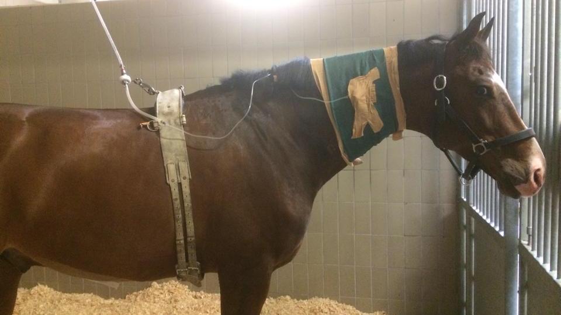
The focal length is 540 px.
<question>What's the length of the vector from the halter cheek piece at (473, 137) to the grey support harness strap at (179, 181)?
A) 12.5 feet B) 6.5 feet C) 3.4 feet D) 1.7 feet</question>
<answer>C) 3.4 feet</answer>
